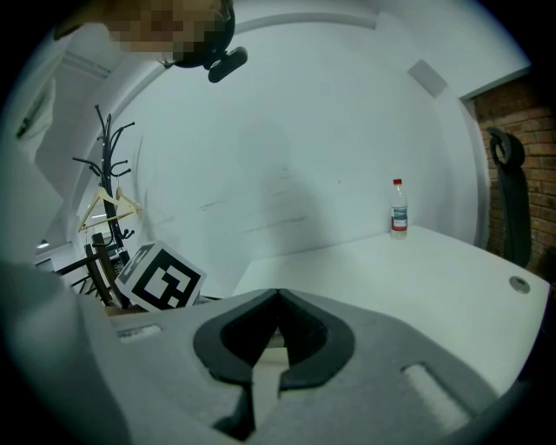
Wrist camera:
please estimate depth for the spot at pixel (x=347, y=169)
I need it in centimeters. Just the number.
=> 47.8
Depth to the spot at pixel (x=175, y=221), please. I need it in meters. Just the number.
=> 0.598
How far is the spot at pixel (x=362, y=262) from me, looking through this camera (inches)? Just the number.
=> 14.4
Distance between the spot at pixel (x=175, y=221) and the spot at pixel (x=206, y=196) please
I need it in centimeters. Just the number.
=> 24.8
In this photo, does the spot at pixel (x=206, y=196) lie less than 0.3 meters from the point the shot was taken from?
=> no
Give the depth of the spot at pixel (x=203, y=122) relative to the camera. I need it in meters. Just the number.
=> 0.493
